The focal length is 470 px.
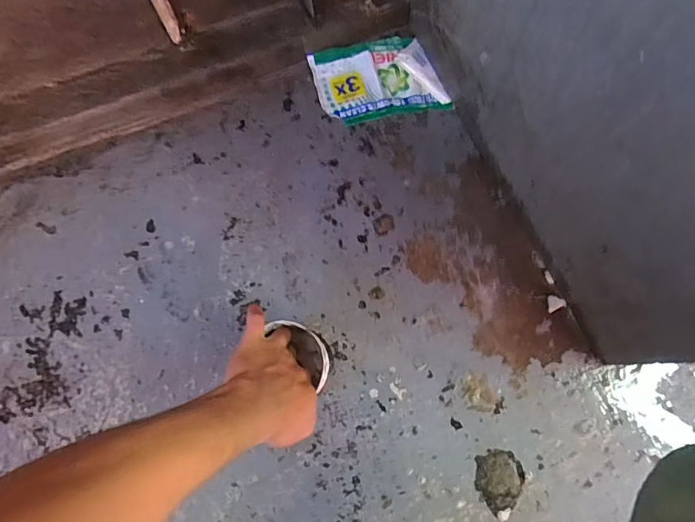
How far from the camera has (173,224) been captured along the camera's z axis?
24.17 inches

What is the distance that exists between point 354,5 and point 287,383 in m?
0.489

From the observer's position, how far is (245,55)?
1.998 feet

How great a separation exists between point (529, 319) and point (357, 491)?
0.287 m

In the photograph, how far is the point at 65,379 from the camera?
568 mm

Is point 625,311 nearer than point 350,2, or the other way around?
point 625,311

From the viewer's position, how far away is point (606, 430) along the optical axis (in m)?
0.527

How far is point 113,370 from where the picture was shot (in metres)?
0.570

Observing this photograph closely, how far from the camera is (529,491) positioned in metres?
0.518

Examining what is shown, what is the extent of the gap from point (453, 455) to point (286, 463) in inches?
7.47

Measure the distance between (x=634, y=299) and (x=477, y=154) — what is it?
0.910 ft

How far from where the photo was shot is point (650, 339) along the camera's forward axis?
425 mm

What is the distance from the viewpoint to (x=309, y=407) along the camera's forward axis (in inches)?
17.66

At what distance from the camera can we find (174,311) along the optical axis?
58.5cm

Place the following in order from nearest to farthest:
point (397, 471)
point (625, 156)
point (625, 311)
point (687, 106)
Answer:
point (687, 106)
point (625, 156)
point (625, 311)
point (397, 471)

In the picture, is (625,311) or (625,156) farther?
(625,311)

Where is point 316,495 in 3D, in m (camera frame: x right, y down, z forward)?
(-0.034, 0.263, 0.525)

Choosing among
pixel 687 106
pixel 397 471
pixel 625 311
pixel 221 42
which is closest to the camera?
pixel 687 106

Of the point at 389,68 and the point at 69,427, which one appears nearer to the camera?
the point at 69,427

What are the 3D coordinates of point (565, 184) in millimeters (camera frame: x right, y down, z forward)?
(217, -76, 458)

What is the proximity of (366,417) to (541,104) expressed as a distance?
383 mm

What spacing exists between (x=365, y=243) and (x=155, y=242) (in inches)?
10.56

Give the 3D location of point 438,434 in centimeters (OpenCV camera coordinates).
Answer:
(10.6, 20.0, 53.6)
